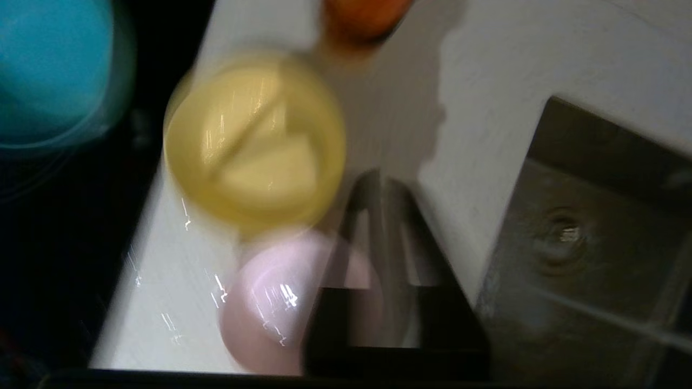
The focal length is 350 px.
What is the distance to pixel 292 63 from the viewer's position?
0.28m

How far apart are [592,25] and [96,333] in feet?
1.65

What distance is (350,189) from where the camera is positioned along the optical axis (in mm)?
293

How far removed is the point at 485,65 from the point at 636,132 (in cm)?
19.7

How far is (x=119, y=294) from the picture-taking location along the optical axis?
273 millimetres

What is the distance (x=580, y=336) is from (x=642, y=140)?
0.38m

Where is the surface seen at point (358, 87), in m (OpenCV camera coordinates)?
(0.010, -0.090, 0.287)

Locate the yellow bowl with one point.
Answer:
[253,140]

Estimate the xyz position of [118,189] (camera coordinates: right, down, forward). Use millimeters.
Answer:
(-171, -6, 263)

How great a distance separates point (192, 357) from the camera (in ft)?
0.95

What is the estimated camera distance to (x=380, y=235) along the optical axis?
284mm

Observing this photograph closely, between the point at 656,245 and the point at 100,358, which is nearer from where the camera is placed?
the point at 100,358

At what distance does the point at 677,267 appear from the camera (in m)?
0.62

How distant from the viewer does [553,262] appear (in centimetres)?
57.8

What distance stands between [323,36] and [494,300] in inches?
19.18

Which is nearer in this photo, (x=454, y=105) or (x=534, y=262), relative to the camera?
(x=454, y=105)

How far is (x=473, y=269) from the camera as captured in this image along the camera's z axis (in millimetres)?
324
